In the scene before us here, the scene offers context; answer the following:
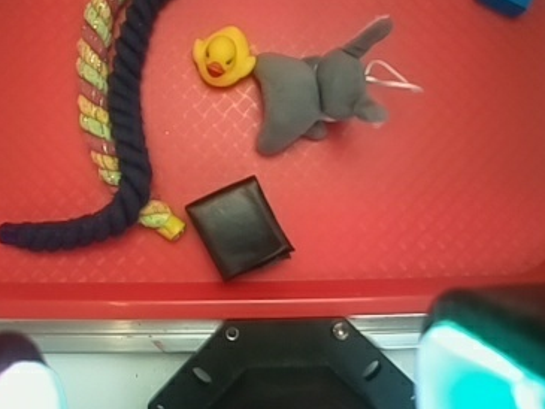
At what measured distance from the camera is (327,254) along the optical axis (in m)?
0.29

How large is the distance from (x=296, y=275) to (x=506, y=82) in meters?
0.18

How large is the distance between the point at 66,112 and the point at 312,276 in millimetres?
175

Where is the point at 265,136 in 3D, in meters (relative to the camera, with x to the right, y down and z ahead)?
(-0.004, -0.038, 0.274)

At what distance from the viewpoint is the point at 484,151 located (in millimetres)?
302

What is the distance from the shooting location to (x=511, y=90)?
0.30m

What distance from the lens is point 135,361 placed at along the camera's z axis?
11.07 inches

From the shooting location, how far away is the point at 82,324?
0.915ft

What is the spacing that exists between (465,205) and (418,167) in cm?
3.6

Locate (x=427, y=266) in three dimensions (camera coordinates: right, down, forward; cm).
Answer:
(9.2, 3.7, 29.7)

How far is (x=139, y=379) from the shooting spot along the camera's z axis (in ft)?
0.92

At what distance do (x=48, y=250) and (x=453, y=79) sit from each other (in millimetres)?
261

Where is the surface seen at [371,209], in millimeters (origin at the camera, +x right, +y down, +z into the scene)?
(58, 3, 295)

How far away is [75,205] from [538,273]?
0.28 metres

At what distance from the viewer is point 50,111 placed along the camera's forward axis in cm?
28.1

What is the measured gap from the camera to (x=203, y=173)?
287mm

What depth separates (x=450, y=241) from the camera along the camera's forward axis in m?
0.30
